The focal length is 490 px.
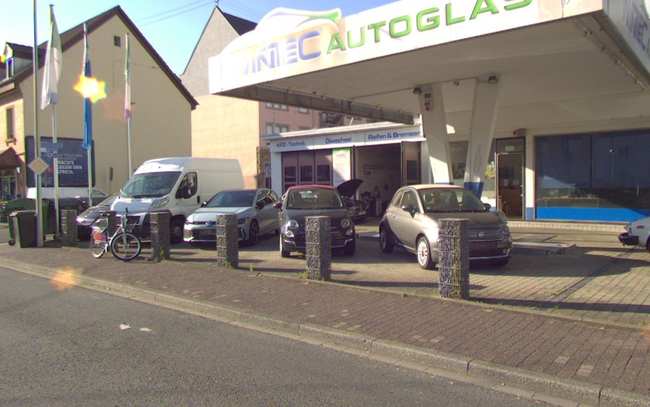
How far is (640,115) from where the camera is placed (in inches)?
548

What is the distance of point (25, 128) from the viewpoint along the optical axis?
27.3m

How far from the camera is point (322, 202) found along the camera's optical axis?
10922 millimetres

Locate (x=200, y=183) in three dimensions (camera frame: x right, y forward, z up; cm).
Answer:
(-375, 1469, 59)

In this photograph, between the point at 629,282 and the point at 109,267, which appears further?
the point at 109,267

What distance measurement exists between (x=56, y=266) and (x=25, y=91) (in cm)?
2139

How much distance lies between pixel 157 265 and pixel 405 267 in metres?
5.15

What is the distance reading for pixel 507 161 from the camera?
22.0 m

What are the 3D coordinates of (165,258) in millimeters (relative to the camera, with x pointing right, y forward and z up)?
(-3532, 10824, -1181)

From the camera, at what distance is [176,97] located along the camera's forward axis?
115ft

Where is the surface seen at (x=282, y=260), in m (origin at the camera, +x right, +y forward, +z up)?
(-0.88, 10.25, -1.16)

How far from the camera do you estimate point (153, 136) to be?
3351 cm

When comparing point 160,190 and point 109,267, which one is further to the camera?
point 160,190

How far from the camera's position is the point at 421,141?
1973 cm

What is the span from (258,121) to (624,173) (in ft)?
100

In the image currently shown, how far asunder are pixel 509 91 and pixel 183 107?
2697cm

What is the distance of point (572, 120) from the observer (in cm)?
1500

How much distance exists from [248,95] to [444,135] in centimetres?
493

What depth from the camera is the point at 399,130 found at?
2021 centimetres

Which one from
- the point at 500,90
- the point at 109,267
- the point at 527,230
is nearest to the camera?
the point at 109,267

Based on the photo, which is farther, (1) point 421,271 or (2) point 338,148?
(2) point 338,148

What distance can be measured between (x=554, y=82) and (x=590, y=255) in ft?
15.3

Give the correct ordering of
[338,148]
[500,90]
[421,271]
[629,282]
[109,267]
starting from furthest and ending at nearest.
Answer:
[338,148]
[500,90]
[109,267]
[421,271]
[629,282]
